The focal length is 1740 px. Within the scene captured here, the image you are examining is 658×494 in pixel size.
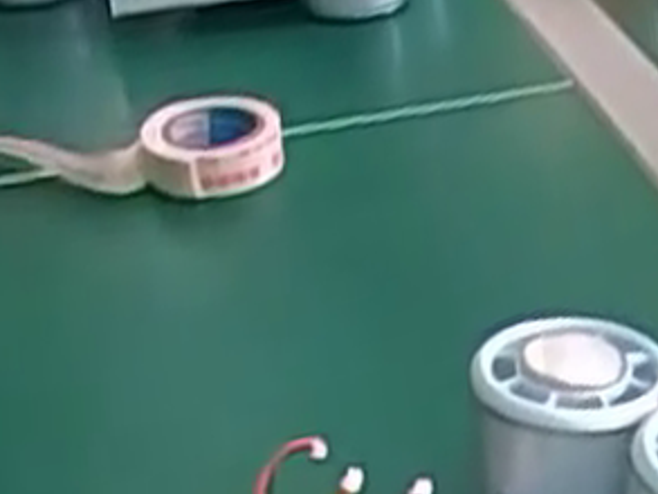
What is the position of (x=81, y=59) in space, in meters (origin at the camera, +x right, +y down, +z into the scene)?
(-0.127, -0.097, 0.910)

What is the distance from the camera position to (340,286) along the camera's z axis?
0.71m

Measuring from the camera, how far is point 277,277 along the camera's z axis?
2.319 feet

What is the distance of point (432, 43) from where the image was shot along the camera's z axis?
0.93 m

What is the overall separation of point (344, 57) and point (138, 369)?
262mm

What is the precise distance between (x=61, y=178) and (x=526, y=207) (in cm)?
19.7

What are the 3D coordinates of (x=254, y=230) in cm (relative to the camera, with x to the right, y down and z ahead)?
(-3.0, -0.7, 71.6)

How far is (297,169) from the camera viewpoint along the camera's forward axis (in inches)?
29.13

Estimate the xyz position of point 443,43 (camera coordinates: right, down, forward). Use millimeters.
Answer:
(61, -109, 931)

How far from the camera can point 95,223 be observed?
0.74m

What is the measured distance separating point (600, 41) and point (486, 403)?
15.07 inches

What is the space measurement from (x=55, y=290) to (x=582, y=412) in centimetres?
31.9

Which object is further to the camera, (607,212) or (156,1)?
(156,1)

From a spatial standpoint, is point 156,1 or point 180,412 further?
point 156,1

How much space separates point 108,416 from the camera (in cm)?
71.1

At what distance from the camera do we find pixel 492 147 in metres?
0.74

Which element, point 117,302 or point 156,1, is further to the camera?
point 156,1

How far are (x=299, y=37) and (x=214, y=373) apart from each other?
24.5 centimetres

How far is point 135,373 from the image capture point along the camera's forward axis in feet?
2.32

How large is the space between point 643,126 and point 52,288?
12.28 inches

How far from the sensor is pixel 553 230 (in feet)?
2.36
